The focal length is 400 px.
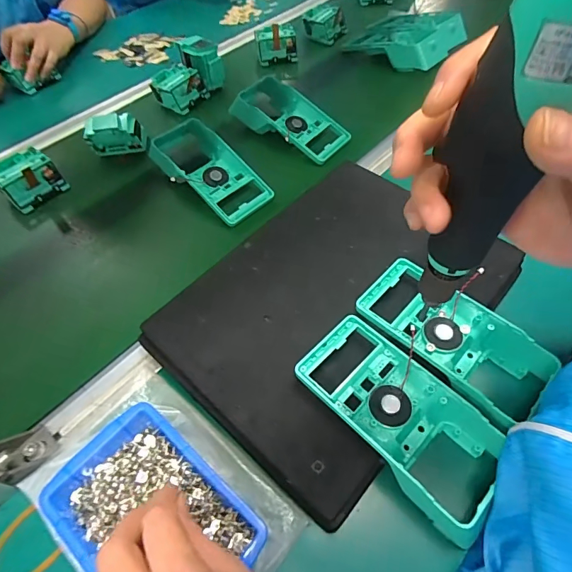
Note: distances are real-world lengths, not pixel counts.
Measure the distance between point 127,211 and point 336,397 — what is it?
402mm

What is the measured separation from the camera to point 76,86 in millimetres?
741

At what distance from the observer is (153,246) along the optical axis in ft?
1.832

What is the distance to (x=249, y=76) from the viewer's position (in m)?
0.773

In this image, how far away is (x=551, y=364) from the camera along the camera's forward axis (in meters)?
0.356

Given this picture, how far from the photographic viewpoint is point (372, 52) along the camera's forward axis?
2.432 feet

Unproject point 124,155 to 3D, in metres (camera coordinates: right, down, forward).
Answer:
(-0.246, -0.200, 0.606)

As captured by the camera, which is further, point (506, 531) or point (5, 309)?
point (5, 309)

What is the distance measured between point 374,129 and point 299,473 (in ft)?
1.904

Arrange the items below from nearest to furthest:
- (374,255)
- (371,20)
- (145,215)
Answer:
(374,255), (145,215), (371,20)

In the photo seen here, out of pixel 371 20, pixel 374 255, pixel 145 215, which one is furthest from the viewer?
pixel 371 20

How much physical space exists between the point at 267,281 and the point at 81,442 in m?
0.226

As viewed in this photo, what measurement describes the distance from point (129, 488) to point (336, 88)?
69.2 cm

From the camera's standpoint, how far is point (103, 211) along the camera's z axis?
55.9 centimetres

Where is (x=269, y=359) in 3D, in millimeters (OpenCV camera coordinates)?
(-16, 70, 373)

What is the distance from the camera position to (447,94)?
0.519ft

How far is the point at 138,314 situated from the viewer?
0.572m

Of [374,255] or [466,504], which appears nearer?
[466,504]

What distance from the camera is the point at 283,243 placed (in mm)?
456

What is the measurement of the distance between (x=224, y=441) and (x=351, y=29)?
0.827 meters

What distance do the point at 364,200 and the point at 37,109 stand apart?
2.016 ft

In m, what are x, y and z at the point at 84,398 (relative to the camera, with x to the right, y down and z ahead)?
(-0.198, 0.110, 0.389)

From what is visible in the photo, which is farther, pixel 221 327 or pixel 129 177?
pixel 129 177
